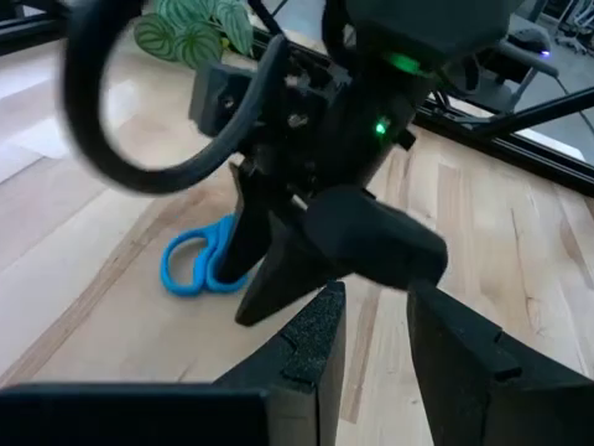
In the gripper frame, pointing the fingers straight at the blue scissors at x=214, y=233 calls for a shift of 10.0 centimetres left and 4.6 centimetres down.
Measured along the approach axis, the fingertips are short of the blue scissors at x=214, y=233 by 16.9 centimetres.
